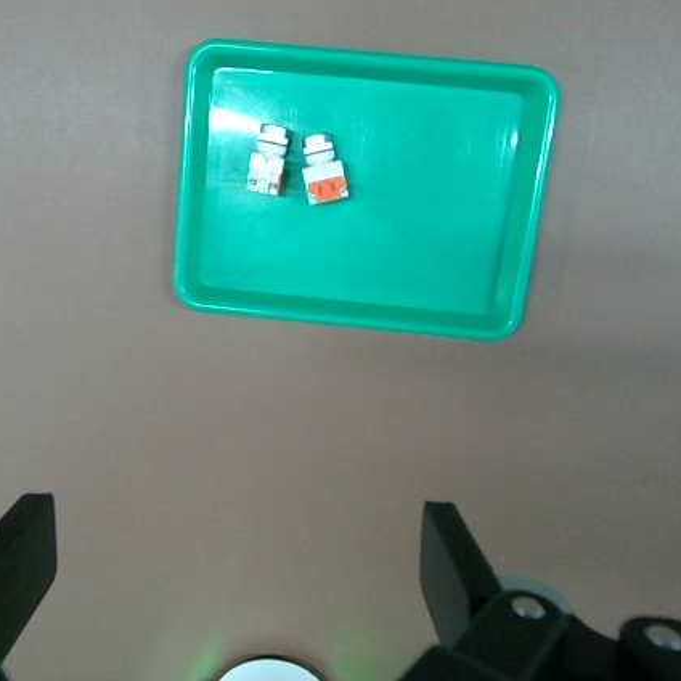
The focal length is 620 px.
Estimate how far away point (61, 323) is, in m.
0.642
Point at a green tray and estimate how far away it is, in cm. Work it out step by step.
Pixel: (442, 142)
Edge pixels: (182, 171), (540, 206)
Span in the image = sqrt((540 - 182)^2 + (206 - 171)^2) = 360 px
Real span: about 33.3 cm
Depth = focal length * real span / span in the image = 620 * 33.3 / 360 = 57.4 cm
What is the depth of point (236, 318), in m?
0.632
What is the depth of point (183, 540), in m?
0.687
